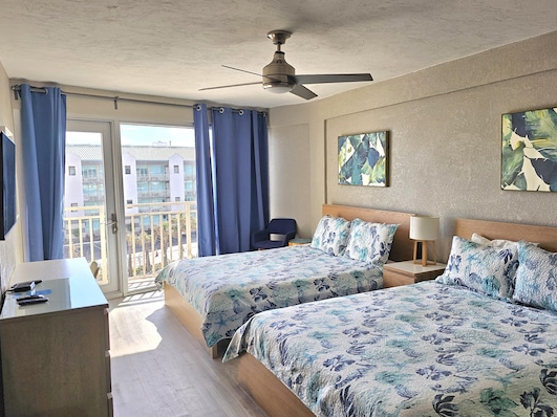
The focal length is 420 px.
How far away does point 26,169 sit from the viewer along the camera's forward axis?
4372mm

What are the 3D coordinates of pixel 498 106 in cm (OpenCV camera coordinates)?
(177, -82, 331)

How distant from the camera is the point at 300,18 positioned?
8.42 feet

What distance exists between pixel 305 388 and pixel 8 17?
273 centimetres

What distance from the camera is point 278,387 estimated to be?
2471 mm

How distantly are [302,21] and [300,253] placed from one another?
8.71ft

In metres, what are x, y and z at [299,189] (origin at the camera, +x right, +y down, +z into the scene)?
(0.30, -0.27, 5.89)

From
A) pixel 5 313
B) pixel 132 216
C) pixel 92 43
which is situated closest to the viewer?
pixel 5 313

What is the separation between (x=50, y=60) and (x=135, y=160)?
1.89 meters

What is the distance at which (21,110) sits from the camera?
4326 mm

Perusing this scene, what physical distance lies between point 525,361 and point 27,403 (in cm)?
250

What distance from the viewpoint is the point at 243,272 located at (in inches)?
152

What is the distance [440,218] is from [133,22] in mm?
2978

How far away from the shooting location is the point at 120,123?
5.05 m

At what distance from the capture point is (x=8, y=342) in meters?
2.18

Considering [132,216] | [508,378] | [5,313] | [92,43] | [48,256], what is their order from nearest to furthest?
[508,378] → [5,313] → [92,43] → [48,256] → [132,216]

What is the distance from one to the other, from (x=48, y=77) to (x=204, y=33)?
88.0 inches

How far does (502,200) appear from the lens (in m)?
3.34

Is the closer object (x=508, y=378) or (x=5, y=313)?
(x=508, y=378)

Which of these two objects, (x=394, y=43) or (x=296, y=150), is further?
(x=296, y=150)

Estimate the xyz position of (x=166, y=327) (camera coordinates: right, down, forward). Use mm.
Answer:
(-1099, 1166, 4149)

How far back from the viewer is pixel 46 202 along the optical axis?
177 inches
